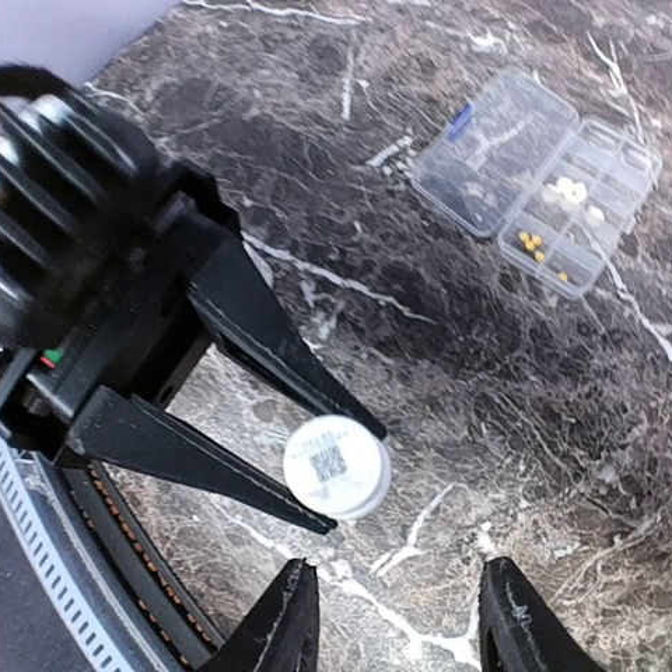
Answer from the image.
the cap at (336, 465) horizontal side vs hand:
left
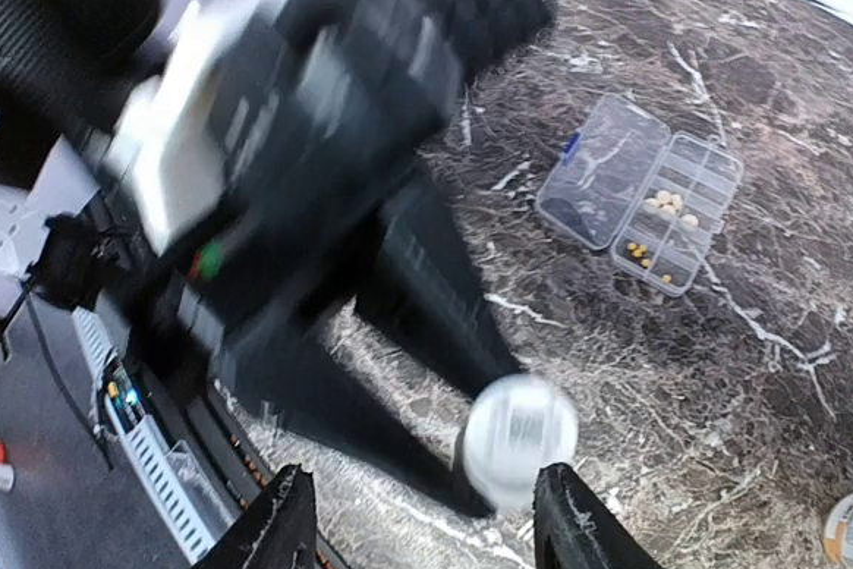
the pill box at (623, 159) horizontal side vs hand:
right
